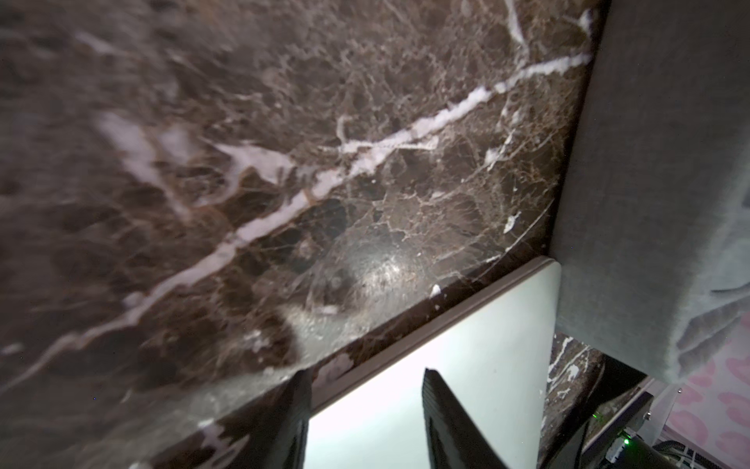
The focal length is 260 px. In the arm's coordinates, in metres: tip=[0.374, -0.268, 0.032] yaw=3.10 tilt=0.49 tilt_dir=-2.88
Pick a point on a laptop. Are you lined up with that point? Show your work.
Laptop: pixel (466, 365)
Going straight down, the gripper lands at: (346, 347)
Gap right in the picture ≈ 0.067 m
Gap up in the picture ≈ -0.031 m
Picture right, in the arm's axes = (cos(yaw), sin(yaw)) = (cos(3.10), sin(3.10)) = (-0.999, 0.042)
Picture up, in the arm's axes = (-sin(yaw), cos(yaw)) = (-0.042, -0.999)
Move = gap right × picture right + gap up × picture up = 0.067 × (-0.999, 0.042) + (-0.031) × (-0.042, -0.999) = (-0.066, 0.034) m
New position = tip + move = (0.374, -0.268) + (-0.066, 0.034) = (0.308, -0.234) m
Distance to move = √((-0.066)² + 0.034²) = 0.074 m
Lined up (within 0.02 m)? 0.074 ≥ 0.02, so no
